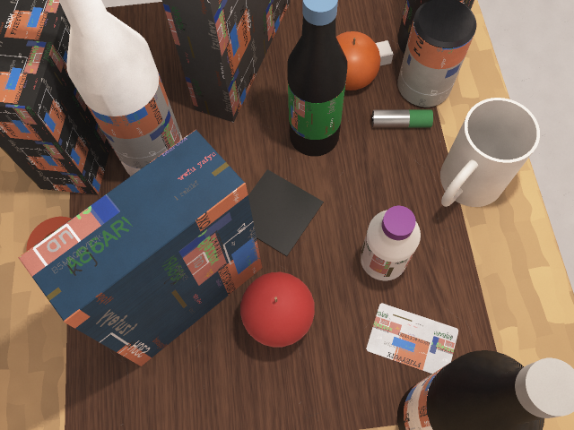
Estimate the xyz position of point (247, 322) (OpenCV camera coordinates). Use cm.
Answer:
(-3.9, 10.6, 58.6)

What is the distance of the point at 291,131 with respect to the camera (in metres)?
0.69

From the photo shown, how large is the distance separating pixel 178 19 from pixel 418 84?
28.4 centimetres

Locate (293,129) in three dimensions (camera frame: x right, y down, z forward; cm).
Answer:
(0.8, -9.7, 67.6)

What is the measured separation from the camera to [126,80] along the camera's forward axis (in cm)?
52.5

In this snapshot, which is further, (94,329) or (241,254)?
(241,254)

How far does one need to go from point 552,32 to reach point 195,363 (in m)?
1.69

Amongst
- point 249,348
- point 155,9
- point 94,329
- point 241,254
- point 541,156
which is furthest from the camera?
point 541,156

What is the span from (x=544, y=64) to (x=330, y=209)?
1.41 m

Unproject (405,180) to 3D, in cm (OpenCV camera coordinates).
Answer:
(13.8, -4.0, 69.6)

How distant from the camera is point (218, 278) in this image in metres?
0.58

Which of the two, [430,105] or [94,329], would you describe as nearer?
[94,329]

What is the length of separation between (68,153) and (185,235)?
0.743 ft

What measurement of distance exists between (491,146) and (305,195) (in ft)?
0.72

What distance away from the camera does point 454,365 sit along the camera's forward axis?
43.0 cm

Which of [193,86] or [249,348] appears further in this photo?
[193,86]

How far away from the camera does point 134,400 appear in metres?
0.61

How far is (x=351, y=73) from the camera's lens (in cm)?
69.5

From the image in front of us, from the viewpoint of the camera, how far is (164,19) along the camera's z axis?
791 mm

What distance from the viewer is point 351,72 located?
0.69 m

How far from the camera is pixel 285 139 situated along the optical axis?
2.361 ft

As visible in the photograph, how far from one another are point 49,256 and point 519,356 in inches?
18.36

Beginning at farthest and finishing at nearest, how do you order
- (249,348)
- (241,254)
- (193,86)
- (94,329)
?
(193,86)
(249,348)
(241,254)
(94,329)
